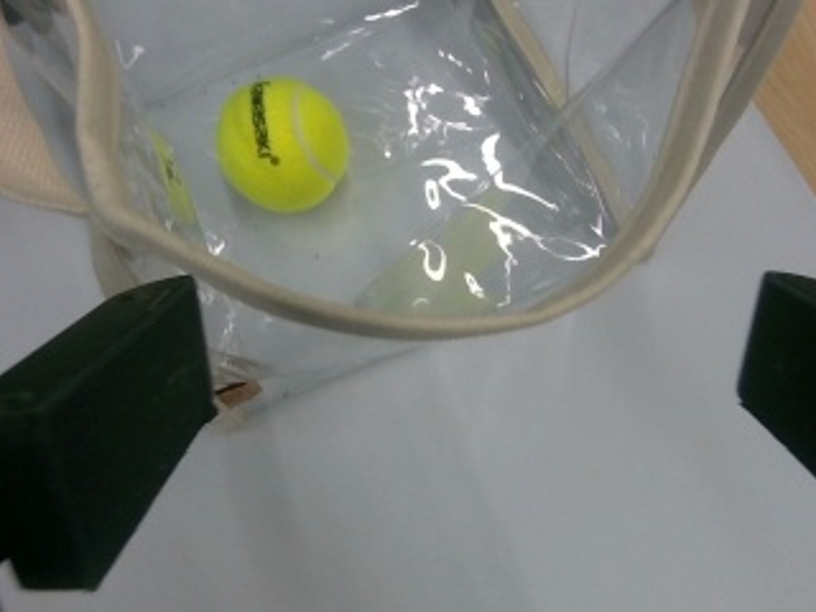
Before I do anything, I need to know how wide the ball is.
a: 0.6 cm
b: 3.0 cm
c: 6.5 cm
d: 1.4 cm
c
